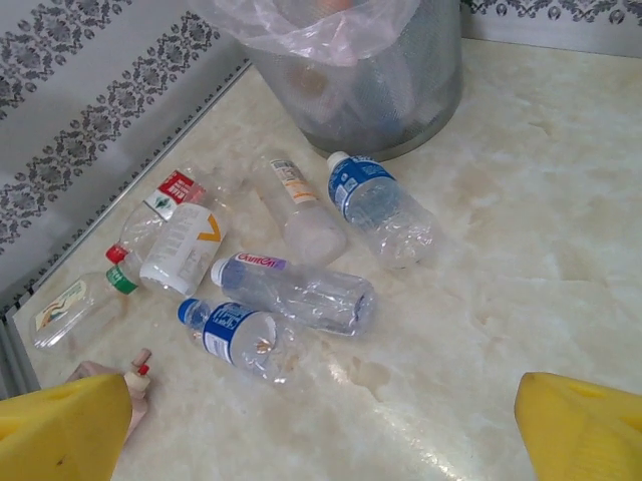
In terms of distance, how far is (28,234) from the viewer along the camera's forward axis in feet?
2.19

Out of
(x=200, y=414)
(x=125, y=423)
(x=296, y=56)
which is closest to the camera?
(x=125, y=423)

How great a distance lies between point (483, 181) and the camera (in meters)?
0.40

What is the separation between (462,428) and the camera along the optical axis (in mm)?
301

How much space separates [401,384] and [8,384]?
1.786 ft

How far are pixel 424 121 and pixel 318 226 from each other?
0.560ft

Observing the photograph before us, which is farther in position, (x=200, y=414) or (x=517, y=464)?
(x=200, y=414)

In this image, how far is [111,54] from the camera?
0.64 metres

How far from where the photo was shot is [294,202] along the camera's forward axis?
0.41 meters

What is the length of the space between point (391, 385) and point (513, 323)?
114mm

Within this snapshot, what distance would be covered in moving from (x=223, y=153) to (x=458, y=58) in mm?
356

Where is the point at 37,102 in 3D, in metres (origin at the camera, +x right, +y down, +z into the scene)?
(-0.437, -0.219, 0.601)

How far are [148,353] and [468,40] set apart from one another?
0.56m

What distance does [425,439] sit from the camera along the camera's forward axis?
0.31 m

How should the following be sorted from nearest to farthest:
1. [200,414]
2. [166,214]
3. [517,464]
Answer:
[517,464]
[200,414]
[166,214]

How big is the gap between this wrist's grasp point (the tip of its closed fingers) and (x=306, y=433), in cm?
28.4

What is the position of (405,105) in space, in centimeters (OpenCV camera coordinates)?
(8.7, -14.3, 40.5)

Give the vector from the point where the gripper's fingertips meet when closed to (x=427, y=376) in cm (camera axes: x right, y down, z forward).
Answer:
(8.9, 7.5, 23.6)

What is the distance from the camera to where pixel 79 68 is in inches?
24.39

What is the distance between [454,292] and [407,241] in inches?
2.48

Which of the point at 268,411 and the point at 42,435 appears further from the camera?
the point at 268,411

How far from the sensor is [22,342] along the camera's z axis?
573 millimetres

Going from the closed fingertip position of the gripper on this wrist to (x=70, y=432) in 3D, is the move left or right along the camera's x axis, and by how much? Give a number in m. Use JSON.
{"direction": "left", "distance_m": 0.047}

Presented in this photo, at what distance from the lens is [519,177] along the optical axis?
1.279ft

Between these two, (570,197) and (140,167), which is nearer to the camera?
(570,197)

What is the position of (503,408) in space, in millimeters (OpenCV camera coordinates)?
(138, 124, 297)

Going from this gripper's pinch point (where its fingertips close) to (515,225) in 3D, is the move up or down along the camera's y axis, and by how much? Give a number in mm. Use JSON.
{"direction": "up", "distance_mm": 53}
